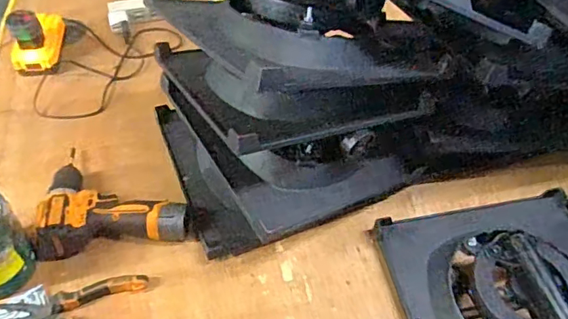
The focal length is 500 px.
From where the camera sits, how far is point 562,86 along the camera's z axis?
71.1cm

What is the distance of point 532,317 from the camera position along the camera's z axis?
596mm

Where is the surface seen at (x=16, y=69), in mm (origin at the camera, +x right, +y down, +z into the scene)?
(-486, -163, 907)

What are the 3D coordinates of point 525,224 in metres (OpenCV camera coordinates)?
(0.354, 0.095, 0.732)

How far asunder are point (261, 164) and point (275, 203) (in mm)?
55

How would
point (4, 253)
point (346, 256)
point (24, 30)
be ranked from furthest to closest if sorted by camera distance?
point (24, 30), point (346, 256), point (4, 253)

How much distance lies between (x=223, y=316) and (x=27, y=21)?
62.6 cm

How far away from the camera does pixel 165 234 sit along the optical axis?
0.694 meters

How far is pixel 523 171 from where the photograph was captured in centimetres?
79.5

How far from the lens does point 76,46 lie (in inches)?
38.16

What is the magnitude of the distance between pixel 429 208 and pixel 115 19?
700 millimetres

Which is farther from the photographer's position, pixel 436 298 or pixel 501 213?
pixel 501 213

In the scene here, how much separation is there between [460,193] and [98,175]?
57.8cm

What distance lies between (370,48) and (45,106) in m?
0.590

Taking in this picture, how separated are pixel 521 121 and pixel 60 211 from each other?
66.9 centimetres

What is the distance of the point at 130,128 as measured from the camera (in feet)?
2.797

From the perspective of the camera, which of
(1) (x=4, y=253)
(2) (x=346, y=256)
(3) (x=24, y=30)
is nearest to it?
(1) (x=4, y=253)

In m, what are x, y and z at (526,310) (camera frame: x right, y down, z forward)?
(0.293, 0.183, 0.603)

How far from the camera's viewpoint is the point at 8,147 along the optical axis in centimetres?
82.9

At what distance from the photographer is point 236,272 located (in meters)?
0.701

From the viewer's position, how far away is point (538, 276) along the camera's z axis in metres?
0.603

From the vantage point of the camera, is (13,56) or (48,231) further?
(13,56)

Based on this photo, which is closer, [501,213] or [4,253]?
[4,253]
